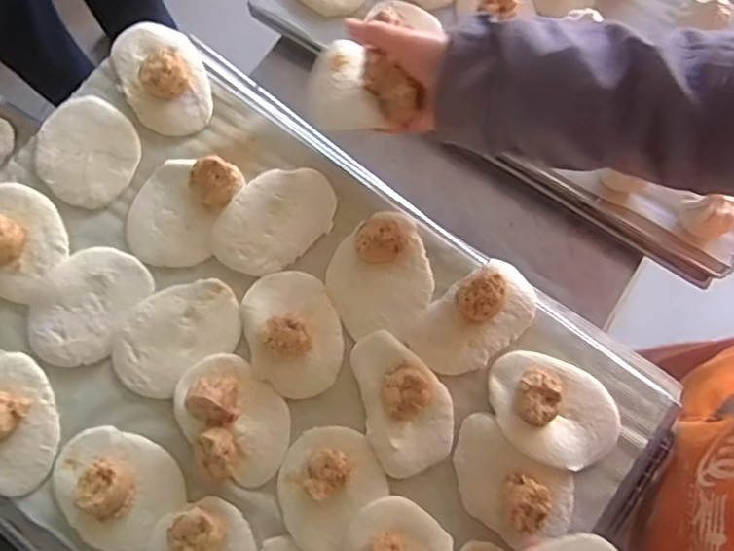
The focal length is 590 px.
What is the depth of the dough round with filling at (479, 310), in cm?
49.4
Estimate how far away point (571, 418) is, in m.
0.469
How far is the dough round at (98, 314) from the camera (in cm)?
50.0
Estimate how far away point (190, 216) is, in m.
0.494
